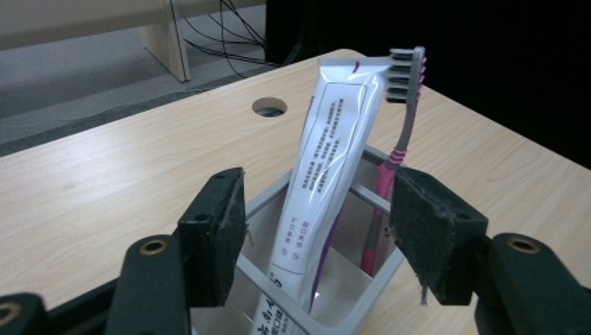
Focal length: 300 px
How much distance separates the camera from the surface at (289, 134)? Approx. 388 mm.
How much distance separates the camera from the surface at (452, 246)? Approx. 71 mm.
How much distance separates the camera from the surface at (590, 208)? Approx. 336 mm.
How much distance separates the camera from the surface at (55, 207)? Approx. 282 mm.
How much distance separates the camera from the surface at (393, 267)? Approx. 141 mm.
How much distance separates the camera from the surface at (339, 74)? Approx. 171 mm.
